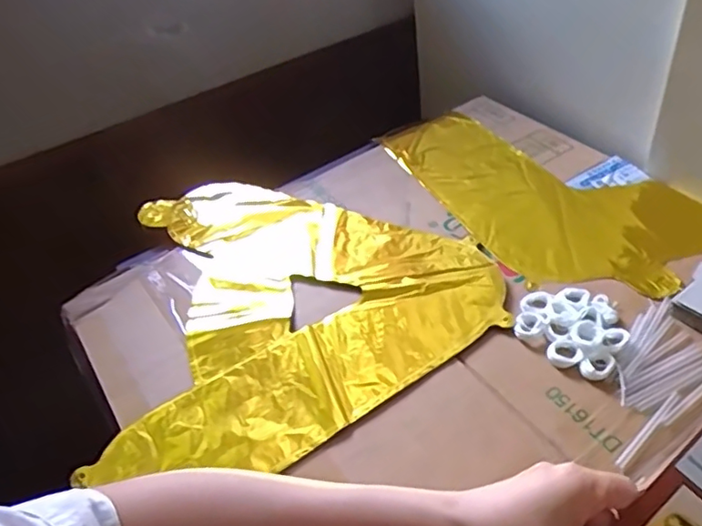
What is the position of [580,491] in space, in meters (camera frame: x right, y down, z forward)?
(0.129, 0.128, 0.328)

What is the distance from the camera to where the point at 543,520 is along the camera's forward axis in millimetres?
322

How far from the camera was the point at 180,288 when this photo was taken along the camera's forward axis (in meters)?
0.60

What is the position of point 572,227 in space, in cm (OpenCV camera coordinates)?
(22.4, -3.5, 59.2)

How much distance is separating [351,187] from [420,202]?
93mm

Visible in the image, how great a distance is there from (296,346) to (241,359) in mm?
48

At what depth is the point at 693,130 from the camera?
0.61 metres

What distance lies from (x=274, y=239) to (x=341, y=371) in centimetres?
20.0

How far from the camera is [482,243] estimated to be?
0.59 m

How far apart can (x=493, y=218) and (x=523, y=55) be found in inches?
29.45

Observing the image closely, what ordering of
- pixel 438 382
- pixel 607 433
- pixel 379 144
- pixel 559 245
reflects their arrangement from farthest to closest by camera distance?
pixel 379 144 → pixel 559 245 → pixel 438 382 → pixel 607 433

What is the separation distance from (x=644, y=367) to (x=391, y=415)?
0.20 metres

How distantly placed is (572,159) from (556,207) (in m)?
0.12

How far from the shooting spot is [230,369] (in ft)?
1.69

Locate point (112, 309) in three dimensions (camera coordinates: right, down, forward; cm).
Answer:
(-23.9, 4.7, 60.8)

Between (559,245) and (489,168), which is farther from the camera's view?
(489,168)

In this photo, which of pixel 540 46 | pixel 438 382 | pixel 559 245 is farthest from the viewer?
pixel 540 46

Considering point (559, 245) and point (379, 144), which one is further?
point (379, 144)

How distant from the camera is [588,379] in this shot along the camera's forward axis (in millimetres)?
459

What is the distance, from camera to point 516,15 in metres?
1.17

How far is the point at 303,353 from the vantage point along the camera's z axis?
20.18 inches

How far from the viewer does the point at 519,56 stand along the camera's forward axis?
3.998 ft

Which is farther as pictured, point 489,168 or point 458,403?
point 489,168
